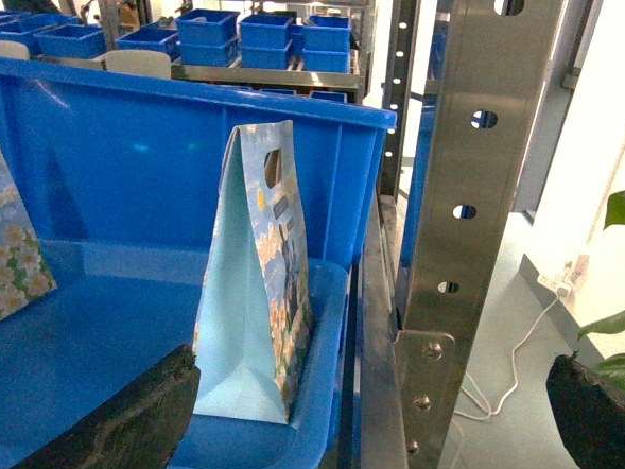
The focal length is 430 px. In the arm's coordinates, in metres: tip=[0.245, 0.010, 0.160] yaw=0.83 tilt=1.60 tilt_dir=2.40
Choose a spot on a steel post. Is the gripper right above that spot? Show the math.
Steel post: at (475, 212)
Spot straight below the gripper: below the image
Offset right in the image ≈ 0.068 m
Offset up in the image ≈ 0.143 m
Image right, in the arm's axes = (cos(yaw), sin(yaw)) = (cos(0.83), sin(0.83)) = (0.675, 0.738)
Image up, in the arm's axes = (-sin(yaw), cos(yaw)) = (-0.738, 0.675)
Move = offset right × image right + offset up × image up = 0.068 × (0.675, 0.738) + 0.143 × (-0.738, 0.675) = (-0.060, 0.147) m
Target = tip + move = (0.245, 0.010) + (-0.060, 0.147) = (0.185, 0.157) m
Length of the move = √((-0.060)² + 0.147²) = 0.159 m
Lined up (within 0.02 m)? 0.159 ≥ 0.02, so no
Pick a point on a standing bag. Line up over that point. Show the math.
Standing bag: at (252, 277)
Spot straight below the gripper: below the image
Offset right in the image ≈ -0.050 m
Offset up in the image ≈ 0.108 m
Image right, in the arm's axes = (cos(yaw), sin(yaw)) = (cos(0.83), sin(0.83)) = (0.675, 0.738)
Image up, in the arm's axes = (-sin(yaw), cos(yaw)) = (-0.738, 0.675)
Move = offset right × image right + offset up × image up = -0.050 × (0.675, 0.738) + 0.108 × (-0.738, 0.675) = (-0.113, 0.036) m
Target = tip + move = (0.245, 0.010) + (-0.113, 0.036) = (0.132, 0.046) m
Length of the move = √((-0.113)² + 0.036²) = 0.119 m
Lined up before moving (within 0.02 m)? 0.119 ≥ 0.02, so no
